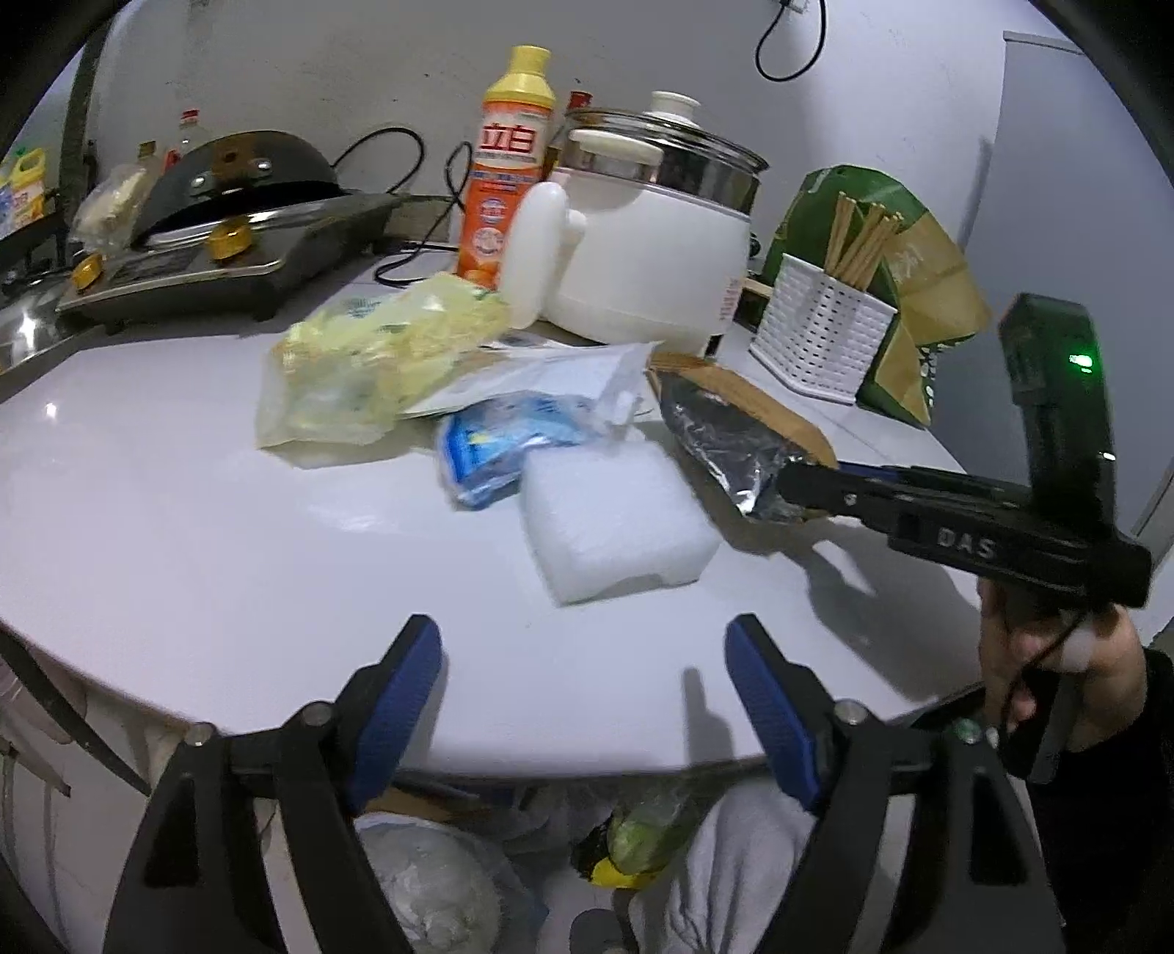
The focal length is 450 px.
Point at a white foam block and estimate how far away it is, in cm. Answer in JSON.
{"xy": [613, 514], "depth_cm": 16.1}
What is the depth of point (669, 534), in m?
0.16
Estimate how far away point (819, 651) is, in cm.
16.3
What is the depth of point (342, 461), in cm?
19.1
